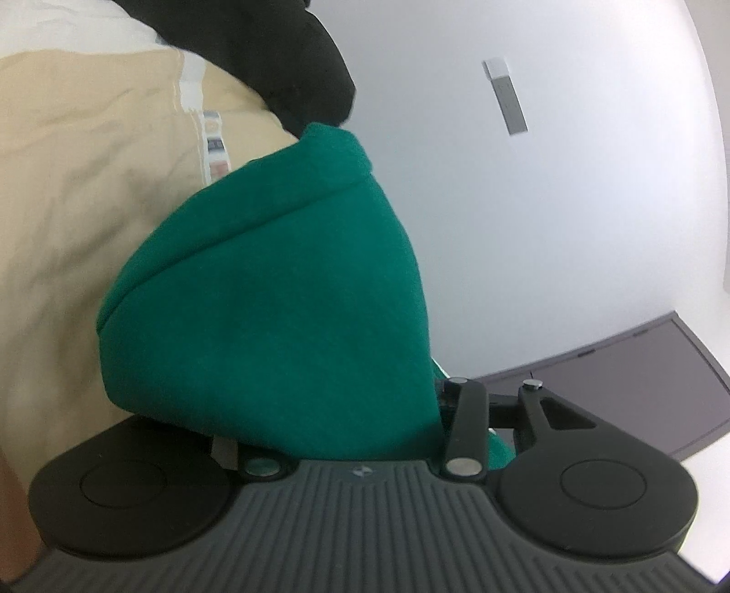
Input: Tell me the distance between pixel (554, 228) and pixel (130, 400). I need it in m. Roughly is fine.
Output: 1.6 m.
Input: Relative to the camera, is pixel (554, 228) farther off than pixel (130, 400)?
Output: Yes.
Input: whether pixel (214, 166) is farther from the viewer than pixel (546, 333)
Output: No.
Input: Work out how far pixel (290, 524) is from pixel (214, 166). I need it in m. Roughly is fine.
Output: 0.2 m.
